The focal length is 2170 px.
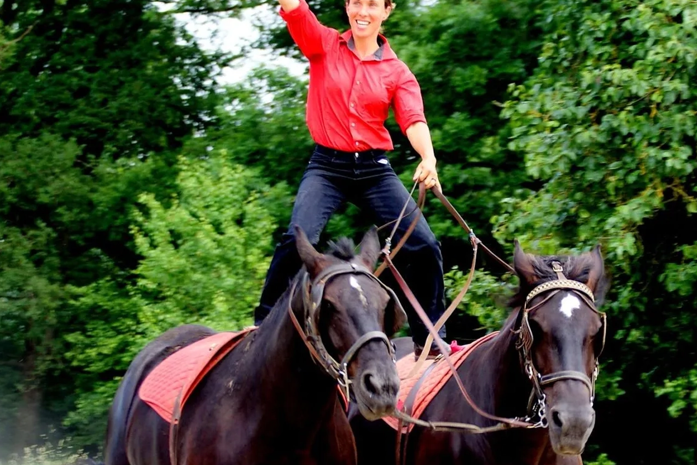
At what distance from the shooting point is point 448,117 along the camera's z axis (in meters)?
33.5

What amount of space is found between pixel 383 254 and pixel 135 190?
26713mm

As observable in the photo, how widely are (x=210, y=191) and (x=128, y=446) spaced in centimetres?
1871

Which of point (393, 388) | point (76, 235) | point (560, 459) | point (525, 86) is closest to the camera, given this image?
point (393, 388)

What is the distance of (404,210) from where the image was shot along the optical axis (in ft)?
35.8

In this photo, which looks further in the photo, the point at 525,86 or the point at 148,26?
the point at 148,26

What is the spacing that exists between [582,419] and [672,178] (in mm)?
13514

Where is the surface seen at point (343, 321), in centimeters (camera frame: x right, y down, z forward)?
(-2, 35, 865)

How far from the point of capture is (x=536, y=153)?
73.5 ft

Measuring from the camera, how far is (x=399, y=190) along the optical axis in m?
11.4

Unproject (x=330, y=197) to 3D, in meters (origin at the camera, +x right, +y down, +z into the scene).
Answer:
(-0.09, -0.18, 11.07)

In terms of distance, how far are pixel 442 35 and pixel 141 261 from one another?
5785 mm

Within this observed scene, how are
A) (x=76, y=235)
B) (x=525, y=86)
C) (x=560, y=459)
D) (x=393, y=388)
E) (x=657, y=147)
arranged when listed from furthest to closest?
1. (x=76, y=235)
2. (x=525, y=86)
3. (x=657, y=147)
4. (x=560, y=459)
5. (x=393, y=388)

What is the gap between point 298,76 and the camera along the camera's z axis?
36.7 m

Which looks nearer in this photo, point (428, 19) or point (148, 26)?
point (428, 19)

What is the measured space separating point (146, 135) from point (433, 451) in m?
28.7

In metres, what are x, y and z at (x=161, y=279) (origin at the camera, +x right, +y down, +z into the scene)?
(-2.54, 0.63, 29.45)

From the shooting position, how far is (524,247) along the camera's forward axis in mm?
22397

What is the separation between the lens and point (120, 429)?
1257 centimetres

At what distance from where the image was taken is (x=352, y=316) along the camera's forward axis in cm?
862

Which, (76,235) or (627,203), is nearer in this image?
(627,203)

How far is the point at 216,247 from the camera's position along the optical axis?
29.7 meters

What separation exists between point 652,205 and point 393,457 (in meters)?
10.0
